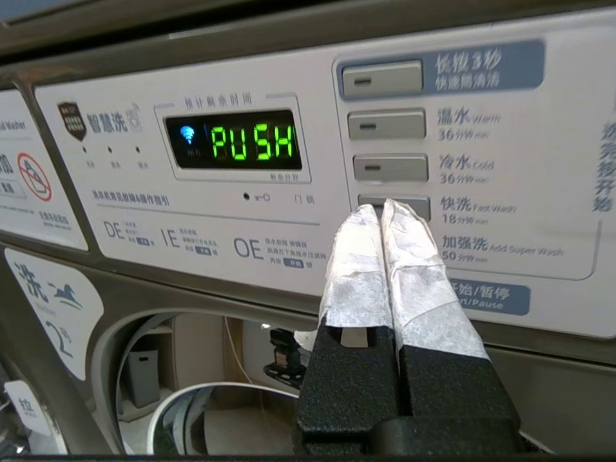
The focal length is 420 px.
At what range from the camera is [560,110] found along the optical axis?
0.400 ft

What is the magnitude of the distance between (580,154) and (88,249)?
12.02 inches

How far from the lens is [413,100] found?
14.3cm

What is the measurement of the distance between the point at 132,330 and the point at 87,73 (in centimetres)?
23.6

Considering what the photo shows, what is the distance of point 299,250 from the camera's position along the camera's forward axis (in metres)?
0.204

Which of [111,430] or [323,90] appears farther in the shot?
[111,430]

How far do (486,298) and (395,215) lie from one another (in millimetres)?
73

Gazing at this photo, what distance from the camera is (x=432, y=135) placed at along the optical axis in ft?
0.477

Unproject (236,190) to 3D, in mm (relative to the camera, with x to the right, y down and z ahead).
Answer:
(-34, -20, 206)

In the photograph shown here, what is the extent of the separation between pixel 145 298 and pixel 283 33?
211mm

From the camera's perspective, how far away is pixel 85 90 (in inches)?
9.13

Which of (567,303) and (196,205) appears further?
(196,205)

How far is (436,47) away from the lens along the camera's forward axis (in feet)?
0.440

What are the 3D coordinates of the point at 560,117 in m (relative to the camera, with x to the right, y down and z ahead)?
(0.079, -0.036, 0.123)

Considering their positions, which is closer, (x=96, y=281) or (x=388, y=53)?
(x=388, y=53)

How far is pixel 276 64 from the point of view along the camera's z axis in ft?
0.546

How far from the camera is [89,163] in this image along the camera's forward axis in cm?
25.8

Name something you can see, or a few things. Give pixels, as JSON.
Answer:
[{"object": "grey button", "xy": [422, 205]}]
